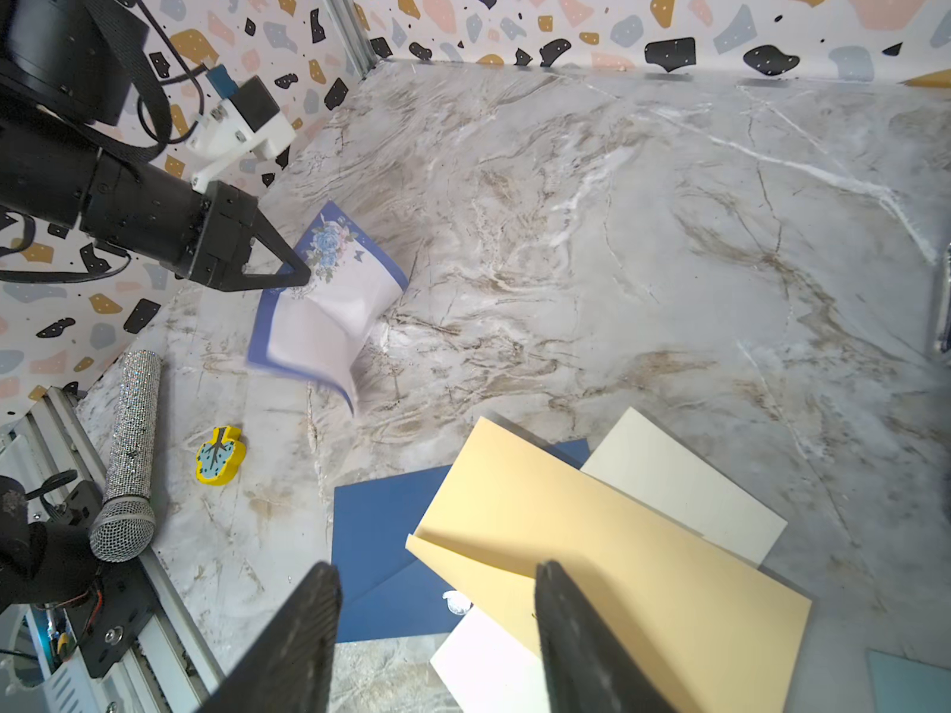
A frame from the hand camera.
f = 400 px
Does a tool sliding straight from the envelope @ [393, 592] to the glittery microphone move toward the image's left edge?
yes

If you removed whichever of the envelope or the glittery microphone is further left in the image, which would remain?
the envelope

